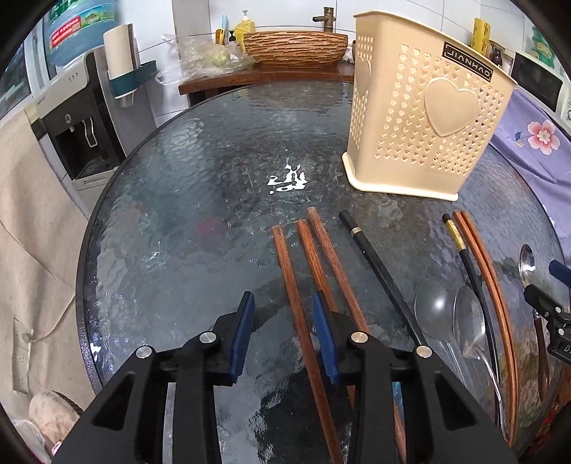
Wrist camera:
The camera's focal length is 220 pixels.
Distance of the spot at (181,65) from the lens? I need it in centimetres. Answer in a sentence.
Measured from the camera, the spot at (181,65) is 49.3 centimeters away.
From where this photo was taken, how far away is the spot at (247,255)? I need it in centimetres. Answer in a sentence.
Along the camera's viewing axis, the spot at (247,255) is 15.2 centimeters out.
Locate any table with one point. It may not be in the frame, in which case answer NOT_FOUND.
(177,214)
